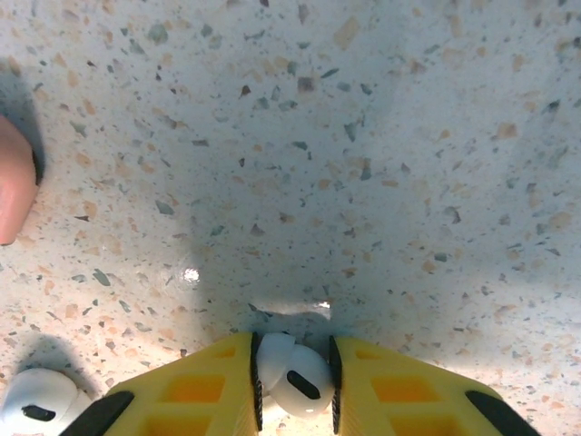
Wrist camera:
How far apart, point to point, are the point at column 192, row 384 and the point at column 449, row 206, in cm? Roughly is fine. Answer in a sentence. The distance separating the point at column 192, row 384 and the point at column 449, row 206 is roughly 6 centimeters.
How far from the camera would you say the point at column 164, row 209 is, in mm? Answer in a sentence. Seen from the camera, the point at column 164, row 209 lies at a depth of 80 millimeters.
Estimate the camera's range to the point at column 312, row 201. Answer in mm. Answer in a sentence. The point at column 312, row 201 sits 77 millimeters from the camera.
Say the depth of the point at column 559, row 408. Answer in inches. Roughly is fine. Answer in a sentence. The point at column 559, row 408 sits 4 inches from the camera.
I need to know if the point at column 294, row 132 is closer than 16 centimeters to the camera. yes
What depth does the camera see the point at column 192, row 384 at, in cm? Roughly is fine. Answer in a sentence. Measured from the camera, the point at column 192, row 384 is 7 centimeters away.
